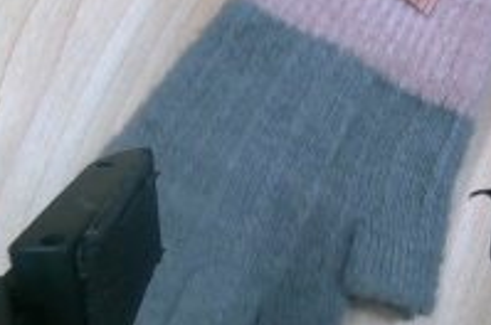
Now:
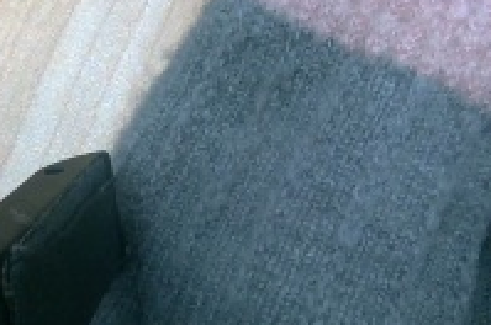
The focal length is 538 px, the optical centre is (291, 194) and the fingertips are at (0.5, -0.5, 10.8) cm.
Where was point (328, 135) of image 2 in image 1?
[289, 78]
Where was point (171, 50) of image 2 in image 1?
[201, 28]
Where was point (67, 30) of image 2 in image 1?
[130, 9]
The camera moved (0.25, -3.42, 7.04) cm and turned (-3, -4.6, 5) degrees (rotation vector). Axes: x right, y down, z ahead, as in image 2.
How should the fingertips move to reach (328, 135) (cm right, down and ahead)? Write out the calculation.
In image 1: (289, 78)
Lens distortion: small
Without the rotation = (289, 78) rotated by (3, 4.6, -5) degrees = (321, 47)
Shift in y = 47 - 135 = -88 px
Pixels from centre = 47 - 194 = -147 px
Depth = (focal length * move down - pixels from centre * move ahead) / shift = (538 * (-3.42) - (-147) * 7.04) / (-88) = (-1839.96 - (-1034.88)) / (-88) = -805.08 / (-88) = 9.1 cm
Right of the camera = (x - centre x) * depth / focal length = (328 - 291) * 9.1 / 538 = 0.6 cm
Down from the camera = (y - centre y) * depth / focal length = (135 - 194) * 9.1 / 538 = -1.0 cm
From the fingertips = (right, down, depth) - fingertips = (0.6, -1.0, 9.1) - (0.5, -0.5, 10.8) = (0.1, -0.5, -1.7) cm
Between the fingers? yes
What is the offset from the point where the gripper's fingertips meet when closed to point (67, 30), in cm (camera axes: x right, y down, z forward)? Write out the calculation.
In image 1: (130, 9)
Lens distortion: small
Without the rotation = (130, 9) rotated by (3, 4.6, -5) degrees = (157, -6)
Shift in x = 157 - 67 = 90 px
Pixels from centre = 157 - 291 = -134 px
Depth = (focal length * move right - pixels from centre * move ahead) / shift = (538 * 0.25 - (-134) * 7.04) / 90 = (134.5 - (-943.36)) / 90 = 1077.86 / 90 = 12.0 cm
Right of the camera = (x - centre x) * depth / focal length = (67 - 291) * 12.0 / 538 = -5.0 cm
Down from the camera = (y - centre y) * depth / focal length = (30 - 194) * 12.0 / 538 = -3.7 cm
From the fingertips = (right, down, depth) - fingertips = (-5.0, -3.7, 12.0) - (0.5, -0.5, 10.8) = (-5.5, -3.2, 1.2) cm
Between the fingers? no
